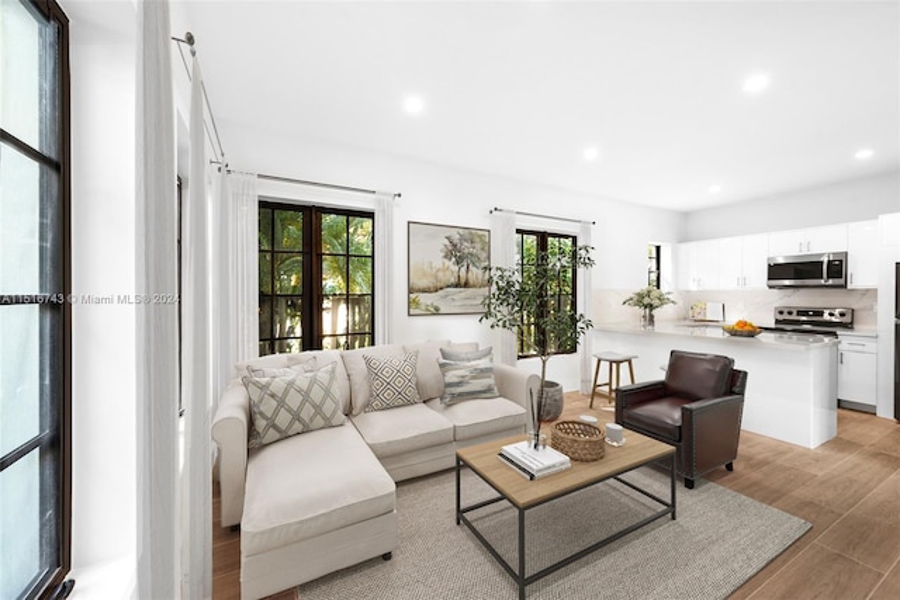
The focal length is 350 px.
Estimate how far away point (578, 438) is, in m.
1.927
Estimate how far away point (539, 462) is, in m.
1.859
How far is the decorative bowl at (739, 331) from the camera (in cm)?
340.0
